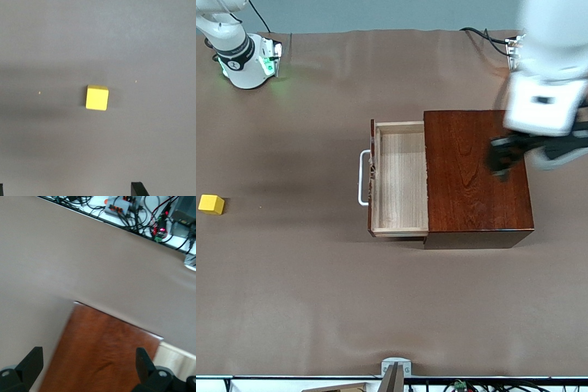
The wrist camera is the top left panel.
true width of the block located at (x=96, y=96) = 5 centimetres
